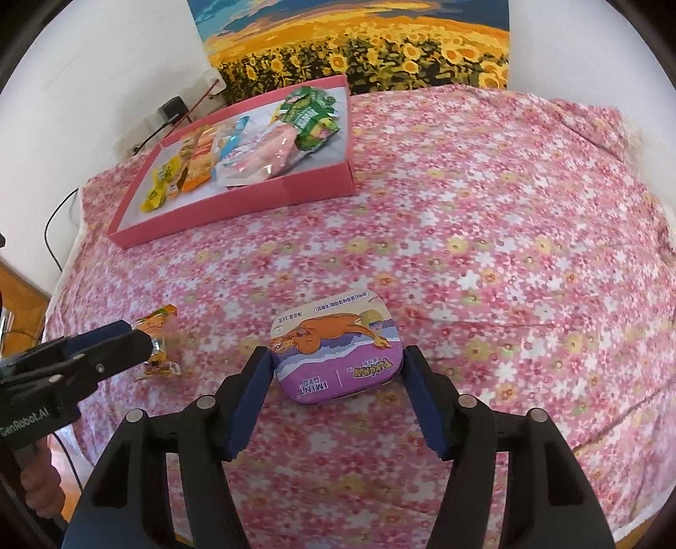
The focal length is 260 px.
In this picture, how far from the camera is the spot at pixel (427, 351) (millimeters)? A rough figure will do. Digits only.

118

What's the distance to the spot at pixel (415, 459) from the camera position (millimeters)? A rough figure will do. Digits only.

94

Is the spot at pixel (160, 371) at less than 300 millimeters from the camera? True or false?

True

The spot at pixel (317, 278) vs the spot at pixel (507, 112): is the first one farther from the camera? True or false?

False

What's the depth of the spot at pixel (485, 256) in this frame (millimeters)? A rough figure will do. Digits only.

133

